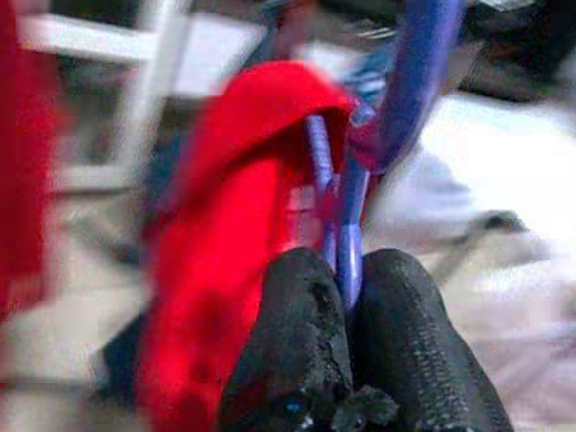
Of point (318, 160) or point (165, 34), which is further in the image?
point (165, 34)

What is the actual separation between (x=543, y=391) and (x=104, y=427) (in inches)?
28.92

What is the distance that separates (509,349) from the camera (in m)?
0.590

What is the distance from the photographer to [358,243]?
0.091 metres

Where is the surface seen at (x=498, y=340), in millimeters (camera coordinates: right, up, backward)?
(253, -150, -604)

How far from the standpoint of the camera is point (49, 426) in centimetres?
87.7

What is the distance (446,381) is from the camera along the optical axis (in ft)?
0.198

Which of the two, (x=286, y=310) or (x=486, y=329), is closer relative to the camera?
(x=286, y=310)

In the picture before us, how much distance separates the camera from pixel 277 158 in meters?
0.165

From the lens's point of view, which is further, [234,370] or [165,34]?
[165,34]

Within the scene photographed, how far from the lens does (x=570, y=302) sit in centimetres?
56.0

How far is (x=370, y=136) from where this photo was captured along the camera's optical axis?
7.3cm

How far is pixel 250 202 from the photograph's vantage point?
0.527ft

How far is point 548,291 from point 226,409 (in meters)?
0.603

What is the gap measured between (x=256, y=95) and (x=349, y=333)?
0.104 m

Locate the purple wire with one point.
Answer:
(345, 252)

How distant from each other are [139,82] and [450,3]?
4.170 ft

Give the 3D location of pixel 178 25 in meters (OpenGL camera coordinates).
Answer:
(-0.254, 0.436, -1.182)
